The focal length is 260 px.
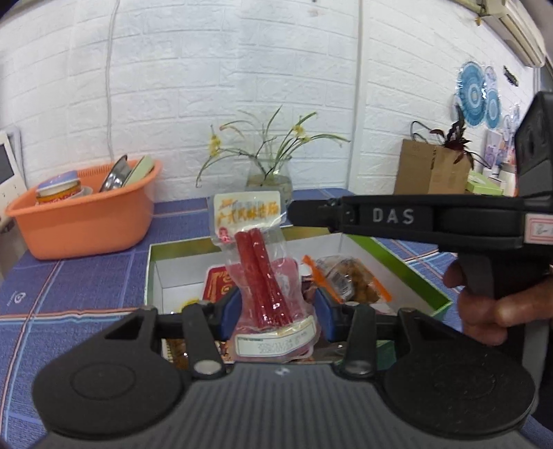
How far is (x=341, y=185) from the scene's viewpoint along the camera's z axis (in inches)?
31.07

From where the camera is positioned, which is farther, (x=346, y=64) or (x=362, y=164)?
(x=362, y=164)

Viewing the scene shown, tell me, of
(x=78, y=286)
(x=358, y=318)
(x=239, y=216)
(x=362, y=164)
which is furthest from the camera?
(x=362, y=164)

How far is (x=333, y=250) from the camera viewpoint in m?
0.403

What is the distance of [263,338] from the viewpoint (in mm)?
137

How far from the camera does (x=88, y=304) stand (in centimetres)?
26.7

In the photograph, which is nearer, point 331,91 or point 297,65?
point 297,65

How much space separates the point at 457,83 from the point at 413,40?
12.17 inches

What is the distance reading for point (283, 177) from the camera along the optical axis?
574 millimetres

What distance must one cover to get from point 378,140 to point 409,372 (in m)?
0.823

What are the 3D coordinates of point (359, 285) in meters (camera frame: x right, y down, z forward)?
(0.072, 0.054, 0.238)

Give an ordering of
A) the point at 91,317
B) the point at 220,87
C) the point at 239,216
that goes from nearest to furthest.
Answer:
the point at 239,216 < the point at 91,317 < the point at 220,87

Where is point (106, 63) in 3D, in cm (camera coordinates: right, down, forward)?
(-42.7, -39.6, 40.2)

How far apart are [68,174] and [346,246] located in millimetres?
560

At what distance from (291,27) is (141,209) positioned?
0.574 meters

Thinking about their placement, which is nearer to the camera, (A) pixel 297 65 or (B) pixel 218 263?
(B) pixel 218 263

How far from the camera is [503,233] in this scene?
66 millimetres

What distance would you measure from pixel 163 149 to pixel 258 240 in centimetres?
51.9

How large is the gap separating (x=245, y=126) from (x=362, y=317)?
611 millimetres

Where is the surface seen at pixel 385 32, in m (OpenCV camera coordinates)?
(0.318, -0.626, 0.593)

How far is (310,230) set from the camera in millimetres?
370

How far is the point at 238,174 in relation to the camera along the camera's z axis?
66.1 centimetres

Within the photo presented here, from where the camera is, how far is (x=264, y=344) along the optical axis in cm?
13.6
